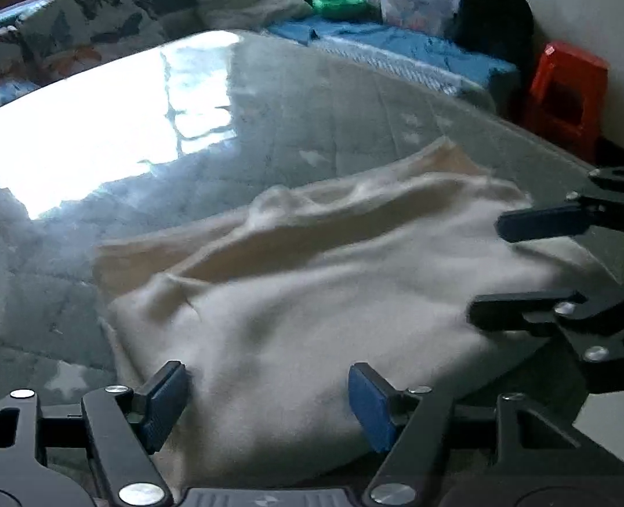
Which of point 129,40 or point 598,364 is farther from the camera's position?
point 129,40

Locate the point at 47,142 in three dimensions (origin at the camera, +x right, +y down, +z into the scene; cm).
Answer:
(-26.5, -11.6, 36.7)

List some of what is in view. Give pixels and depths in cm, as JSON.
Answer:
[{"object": "cream garment", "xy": [324, 282], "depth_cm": 21.0}, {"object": "red stool", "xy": [568, 90], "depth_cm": 136.5}, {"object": "quilted table", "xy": [208, 137], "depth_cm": 36.0}]

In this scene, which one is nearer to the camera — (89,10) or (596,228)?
(596,228)

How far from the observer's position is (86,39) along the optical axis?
1423 millimetres

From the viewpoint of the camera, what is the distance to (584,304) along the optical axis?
0.147 m

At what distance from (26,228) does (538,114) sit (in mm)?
1711

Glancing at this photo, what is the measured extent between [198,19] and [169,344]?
208.9cm

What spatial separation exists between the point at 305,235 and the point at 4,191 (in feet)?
0.910

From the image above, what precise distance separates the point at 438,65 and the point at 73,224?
1.475 meters

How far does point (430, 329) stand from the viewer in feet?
0.611

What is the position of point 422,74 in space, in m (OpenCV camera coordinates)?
(0.399, -0.628, 1.396)

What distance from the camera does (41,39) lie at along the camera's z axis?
130.6 centimetres

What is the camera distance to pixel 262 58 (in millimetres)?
529

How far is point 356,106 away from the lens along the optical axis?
0.414 metres

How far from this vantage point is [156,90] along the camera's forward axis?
45.1 cm

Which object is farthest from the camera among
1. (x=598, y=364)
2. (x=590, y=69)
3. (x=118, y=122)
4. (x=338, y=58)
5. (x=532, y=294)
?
(x=590, y=69)

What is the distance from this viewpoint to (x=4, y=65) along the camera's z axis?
1.233m
